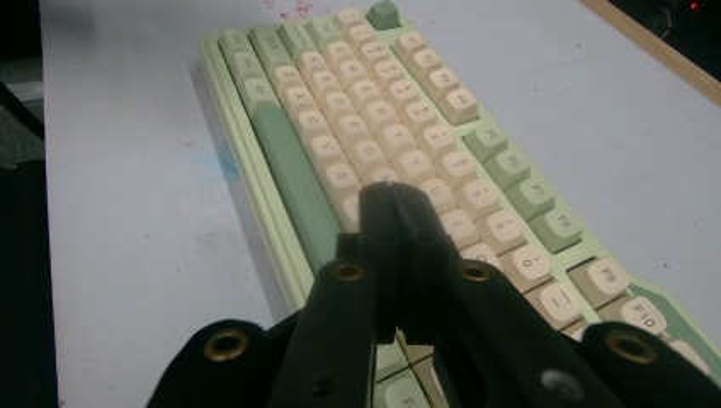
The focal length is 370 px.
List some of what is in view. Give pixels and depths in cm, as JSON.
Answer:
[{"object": "long green space bar", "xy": [289, 160], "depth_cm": 17.5}]

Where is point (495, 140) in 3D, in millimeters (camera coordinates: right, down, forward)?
(71, -33, 192)

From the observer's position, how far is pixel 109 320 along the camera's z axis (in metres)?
0.148

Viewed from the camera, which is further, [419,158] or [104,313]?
[419,158]

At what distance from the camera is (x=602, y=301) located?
0.155 m

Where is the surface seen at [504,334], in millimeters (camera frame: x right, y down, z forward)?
(22, 20, 57)

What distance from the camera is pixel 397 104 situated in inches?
8.16

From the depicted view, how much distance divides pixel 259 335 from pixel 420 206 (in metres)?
0.052

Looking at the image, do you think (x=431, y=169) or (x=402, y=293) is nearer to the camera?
(x=402, y=293)

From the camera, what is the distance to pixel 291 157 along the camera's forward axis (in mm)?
177

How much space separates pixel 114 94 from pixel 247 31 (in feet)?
0.287

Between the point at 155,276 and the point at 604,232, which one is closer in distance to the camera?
the point at 155,276

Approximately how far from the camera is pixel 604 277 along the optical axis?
15.5 centimetres

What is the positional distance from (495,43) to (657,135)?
148mm

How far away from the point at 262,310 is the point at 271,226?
0.119 feet

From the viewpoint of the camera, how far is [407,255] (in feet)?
0.265

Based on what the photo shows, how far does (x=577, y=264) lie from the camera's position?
6.61 inches

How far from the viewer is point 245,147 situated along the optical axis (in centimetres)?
18.5
